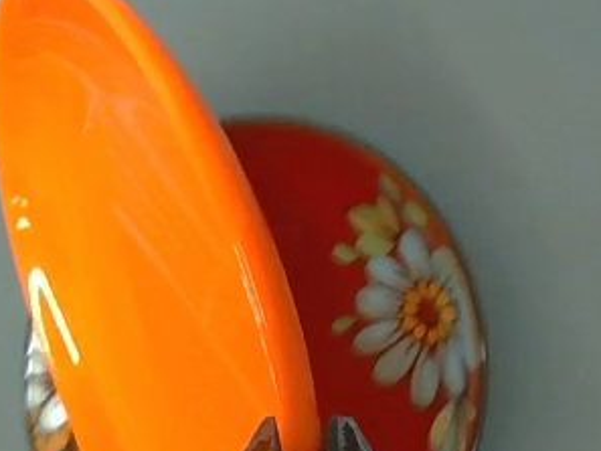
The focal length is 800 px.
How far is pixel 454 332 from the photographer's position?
21.5 centimetres

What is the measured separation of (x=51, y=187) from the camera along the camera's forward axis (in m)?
0.217

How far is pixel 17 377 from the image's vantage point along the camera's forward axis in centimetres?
29.3

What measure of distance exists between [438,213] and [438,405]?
5.7 cm

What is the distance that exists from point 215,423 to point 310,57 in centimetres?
13.5

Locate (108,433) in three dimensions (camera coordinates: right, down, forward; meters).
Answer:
(-0.053, 0.058, 0.217)

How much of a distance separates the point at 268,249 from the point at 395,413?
0.099m

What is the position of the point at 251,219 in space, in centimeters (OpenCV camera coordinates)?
(-0.7, -0.1, 12.2)

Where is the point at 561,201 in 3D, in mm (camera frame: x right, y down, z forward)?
(74, -7, 223)

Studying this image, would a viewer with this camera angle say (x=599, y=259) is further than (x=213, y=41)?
No

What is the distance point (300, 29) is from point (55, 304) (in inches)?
4.70

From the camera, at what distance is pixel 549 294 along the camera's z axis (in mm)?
219

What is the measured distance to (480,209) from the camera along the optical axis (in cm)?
23.3

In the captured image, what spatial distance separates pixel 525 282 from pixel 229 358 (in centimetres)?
9.5

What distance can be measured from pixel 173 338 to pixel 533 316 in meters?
0.101

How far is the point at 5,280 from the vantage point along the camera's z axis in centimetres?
30.4

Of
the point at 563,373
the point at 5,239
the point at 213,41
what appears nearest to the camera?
the point at 563,373

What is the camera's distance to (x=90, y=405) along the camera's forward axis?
22.2 cm

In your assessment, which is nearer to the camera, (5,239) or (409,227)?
(409,227)

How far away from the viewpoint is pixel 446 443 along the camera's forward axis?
0.682 feet

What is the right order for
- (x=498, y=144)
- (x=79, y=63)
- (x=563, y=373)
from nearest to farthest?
(x=79, y=63) → (x=563, y=373) → (x=498, y=144)

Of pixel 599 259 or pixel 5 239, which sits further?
pixel 5 239

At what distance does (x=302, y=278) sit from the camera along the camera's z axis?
214 millimetres
